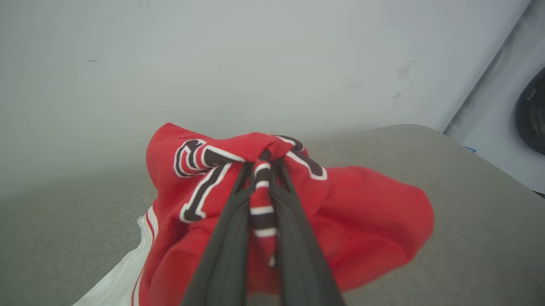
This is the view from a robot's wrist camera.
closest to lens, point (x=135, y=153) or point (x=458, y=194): Point (x=458, y=194).
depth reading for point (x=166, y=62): 413 millimetres.
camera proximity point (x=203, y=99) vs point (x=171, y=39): Point (x=171, y=39).
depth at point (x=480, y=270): 274 millimetres.
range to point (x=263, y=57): 488 millimetres.
